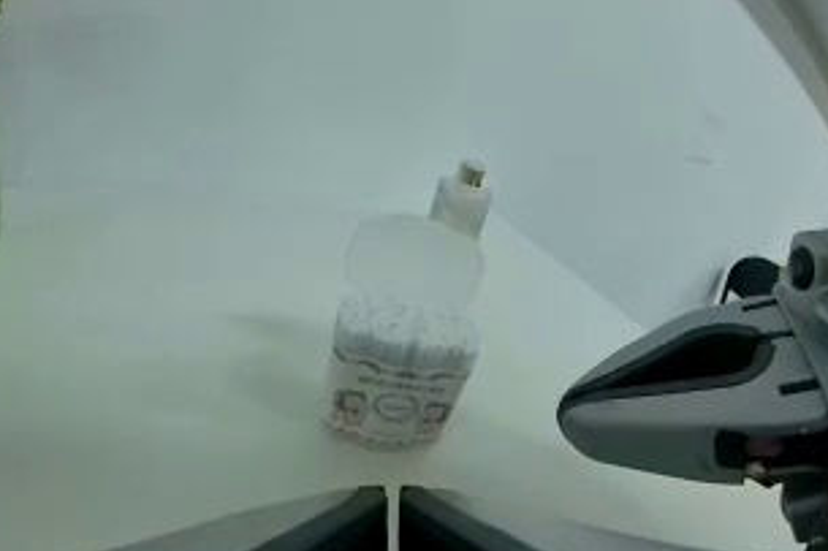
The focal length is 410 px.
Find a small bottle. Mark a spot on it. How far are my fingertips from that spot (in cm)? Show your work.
Where the fingertips would meet: at (415, 473), depth: about 11.0 cm
Small bottle: at (462, 199), depth: about 45.1 cm
Forward = object depth - fingertip depth = 45.1 - 11.0 = 34.1 cm
Right of the fingertips: about 7.7 cm
Down from the fingertips: about -14.9 cm
Distance = sqrt(forward^2 + right^2 + down^2) = sqrt(34.1^2 + 7.7^2 + (-14.9)^2) = 38.0 cm
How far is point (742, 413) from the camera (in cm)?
10.7
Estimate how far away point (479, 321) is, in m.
0.363
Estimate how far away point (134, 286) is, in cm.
29.6
